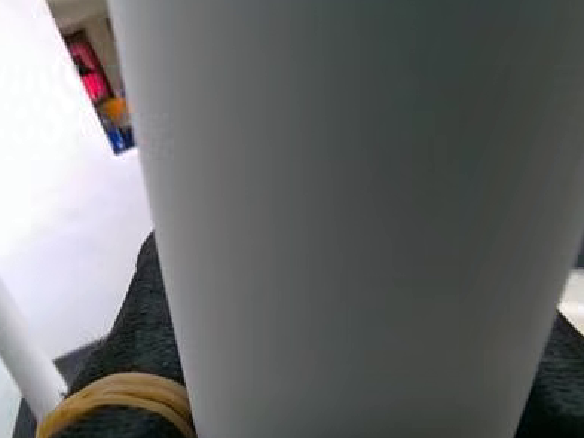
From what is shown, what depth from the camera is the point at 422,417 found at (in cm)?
6.3

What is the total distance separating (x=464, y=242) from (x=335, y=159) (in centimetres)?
1.4

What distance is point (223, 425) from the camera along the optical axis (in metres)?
0.06

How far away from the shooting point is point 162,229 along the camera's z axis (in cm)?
6.1

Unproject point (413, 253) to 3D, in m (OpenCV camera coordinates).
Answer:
(0.010, 0.003, 0.052)

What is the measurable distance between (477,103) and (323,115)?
1.1cm

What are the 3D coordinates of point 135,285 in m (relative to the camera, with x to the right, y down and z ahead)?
(-0.021, 0.009, 0.083)

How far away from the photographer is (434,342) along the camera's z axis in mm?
58

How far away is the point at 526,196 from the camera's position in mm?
51

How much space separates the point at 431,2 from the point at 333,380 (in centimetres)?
3.6

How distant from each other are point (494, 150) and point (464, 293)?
1.4 centimetres

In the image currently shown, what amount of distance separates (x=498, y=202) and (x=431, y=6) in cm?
1.8

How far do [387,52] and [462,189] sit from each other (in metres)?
0.01

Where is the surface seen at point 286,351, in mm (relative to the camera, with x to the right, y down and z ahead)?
(-1, 13, 59)

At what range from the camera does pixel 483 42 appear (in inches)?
1.70

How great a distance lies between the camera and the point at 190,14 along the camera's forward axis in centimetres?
4.5

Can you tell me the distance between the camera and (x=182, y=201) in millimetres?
56

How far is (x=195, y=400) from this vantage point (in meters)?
0.06
